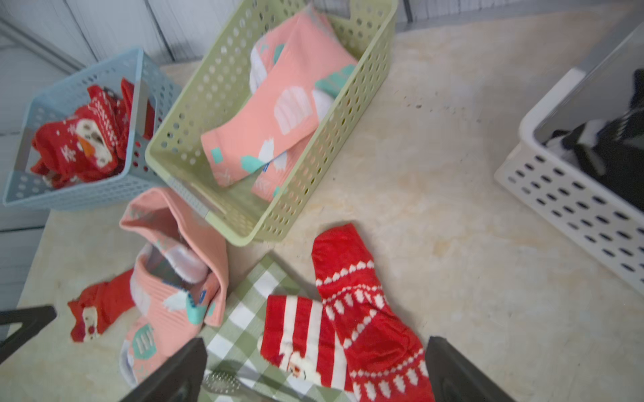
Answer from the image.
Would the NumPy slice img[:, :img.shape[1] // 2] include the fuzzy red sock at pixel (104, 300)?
Yes.
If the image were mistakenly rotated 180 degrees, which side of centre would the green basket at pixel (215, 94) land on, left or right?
Right.
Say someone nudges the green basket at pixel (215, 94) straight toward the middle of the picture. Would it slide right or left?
Right.
